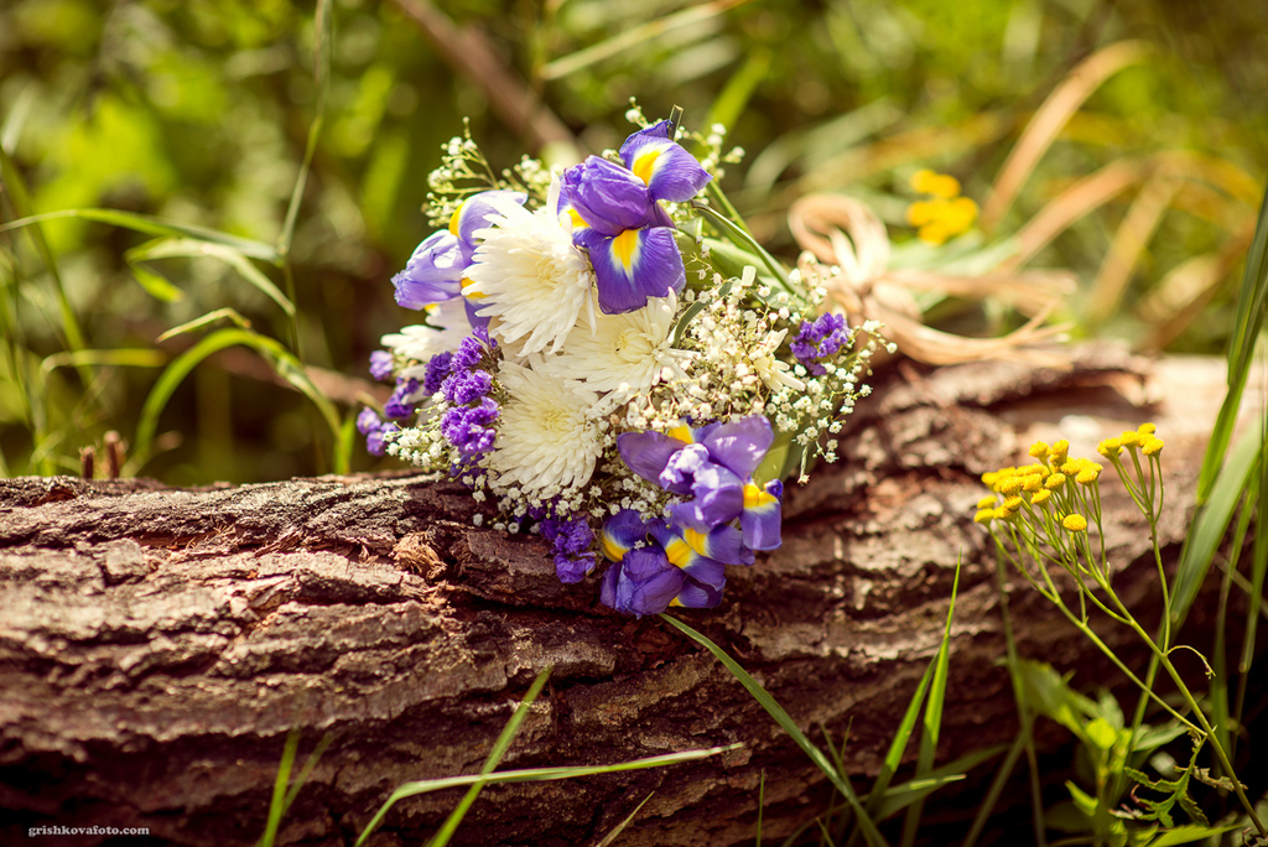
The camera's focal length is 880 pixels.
Teleop here, how wide is the flower bouquet near <617, 363> so I can set the jaws (cm)? -> 21.3 cm
